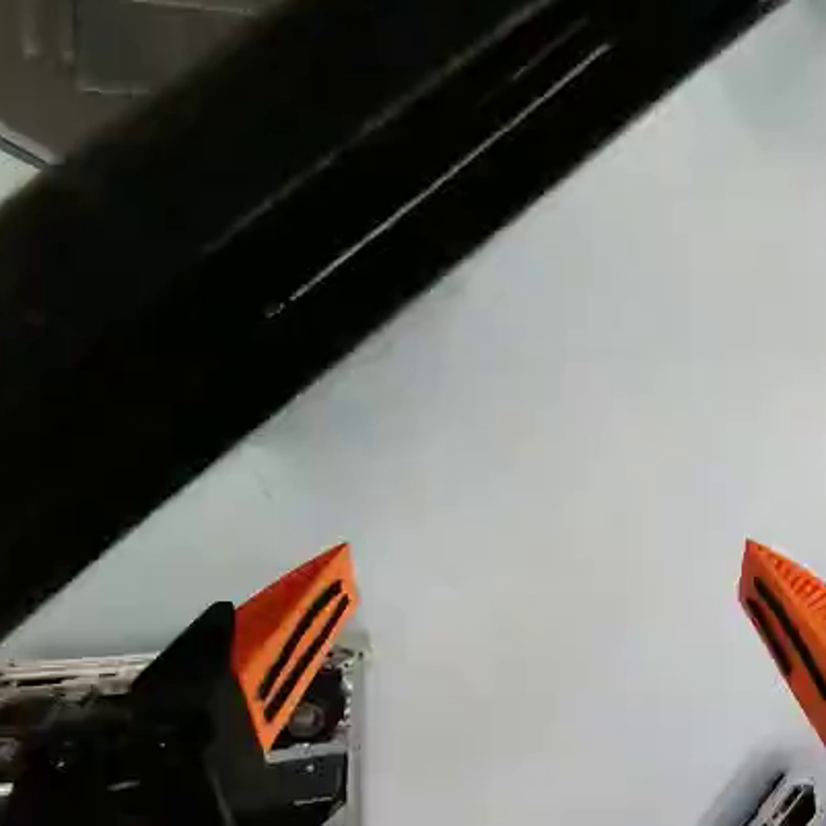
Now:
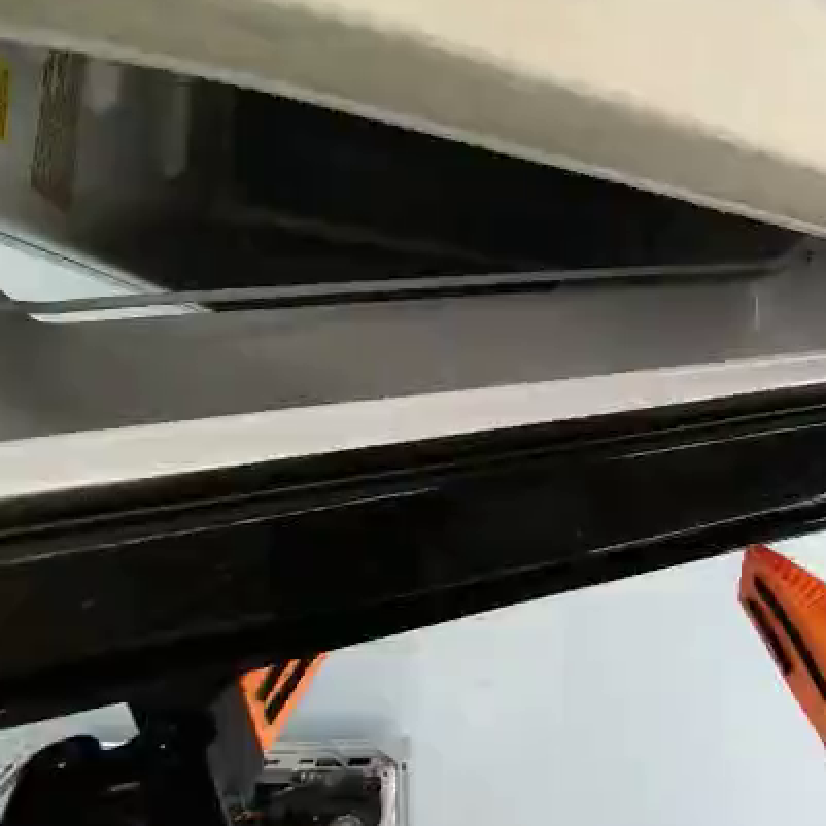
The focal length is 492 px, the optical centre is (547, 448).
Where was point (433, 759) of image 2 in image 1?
[393, 645]
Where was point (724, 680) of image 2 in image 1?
[691, 549]
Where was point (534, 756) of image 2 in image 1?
[504, 639]
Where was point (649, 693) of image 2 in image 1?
[615, 568]
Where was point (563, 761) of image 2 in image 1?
[534, 641]
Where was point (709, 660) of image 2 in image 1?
[674, 530]
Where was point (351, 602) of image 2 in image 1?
moved
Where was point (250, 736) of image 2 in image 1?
on the gripper
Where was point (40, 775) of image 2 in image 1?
on the gripper
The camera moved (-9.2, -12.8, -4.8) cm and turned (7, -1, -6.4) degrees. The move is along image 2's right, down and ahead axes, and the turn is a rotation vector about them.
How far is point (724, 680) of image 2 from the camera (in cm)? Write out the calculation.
Same point in image 1: (691, 549)
Lens distortion: small
Corrected for the turn = (691, 549) rotated by (-7, 1, 6.4) degrees = (690, 631)
Disparity in y = 631 - 680 = -49 px
Pixels from centre = 631 - 448 = 183 px
Depth = (focal length * move down - pixels from centre * move ahead) / disparity = (492 * (-12.8) - 183 * (-4.8)) / (-49) = (-6297.6 - (-878.4)) / (-49) = -5419.2 / (-49) = 110.6 cm
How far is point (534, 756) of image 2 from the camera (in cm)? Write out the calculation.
Same point in image 1: (504, 639)
Lens distortion: small
Corrected for the turn = (504, 639) rotated by (-7, 1, 6.4) degrees = (485, 705)
Disparity in y = 705 - 756 = -51 px
Pixels from centre = 705 - 448 = 257 px
Depth = (focal length * move down - pixels from centre * move ahead) / disparity = (492 * (-12.8) - 257 * (-4.8)) / (-51) = (-6297.6 - (-1233.6)) / (-51) = -5064 / (-51) = 99.3 cm
